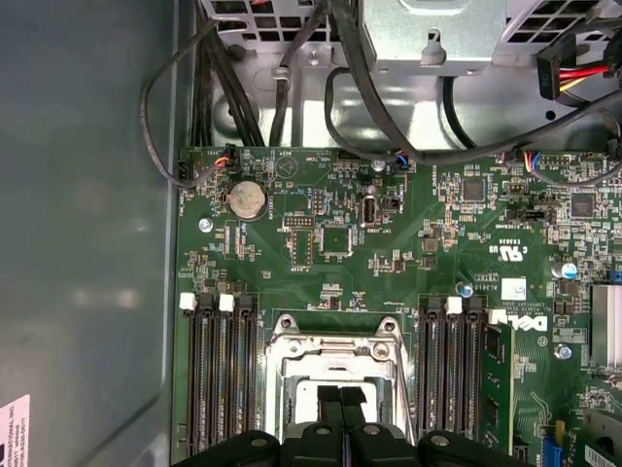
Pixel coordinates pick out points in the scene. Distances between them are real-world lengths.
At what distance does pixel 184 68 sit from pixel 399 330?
0.624ft

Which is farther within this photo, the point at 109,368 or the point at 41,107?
the point at 109,368

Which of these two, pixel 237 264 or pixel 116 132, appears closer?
pixel 116 132

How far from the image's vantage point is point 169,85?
0.664ft

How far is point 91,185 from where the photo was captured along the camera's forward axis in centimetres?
14.1

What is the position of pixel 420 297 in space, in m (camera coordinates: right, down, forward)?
(0.059, 0.032, 0.208)

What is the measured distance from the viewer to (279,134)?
22.5cm

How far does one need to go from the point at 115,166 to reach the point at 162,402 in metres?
0.13

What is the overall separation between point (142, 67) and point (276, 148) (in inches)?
2.97

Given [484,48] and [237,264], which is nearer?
[484,48]

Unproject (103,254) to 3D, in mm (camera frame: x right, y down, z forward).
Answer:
(-81, 6, 150)

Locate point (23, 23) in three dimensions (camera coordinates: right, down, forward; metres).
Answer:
(-0.081, -0.061, 0.108)

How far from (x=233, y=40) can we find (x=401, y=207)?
135 mm

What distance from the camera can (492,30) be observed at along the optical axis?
128 millimetres

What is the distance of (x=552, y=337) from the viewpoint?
0.20 m

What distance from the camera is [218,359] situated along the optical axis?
0.21m

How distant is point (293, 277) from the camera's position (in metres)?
0.21

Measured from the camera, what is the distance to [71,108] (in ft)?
0.42

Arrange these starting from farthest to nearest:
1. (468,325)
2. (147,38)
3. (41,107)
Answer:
(468,325) > (147,38) > (41,107)

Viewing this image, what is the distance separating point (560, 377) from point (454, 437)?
14.3 cm

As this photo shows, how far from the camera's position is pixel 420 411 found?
8.05 inches

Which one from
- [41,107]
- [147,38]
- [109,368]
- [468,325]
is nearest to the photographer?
[41,107]

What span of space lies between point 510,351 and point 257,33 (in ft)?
0.68
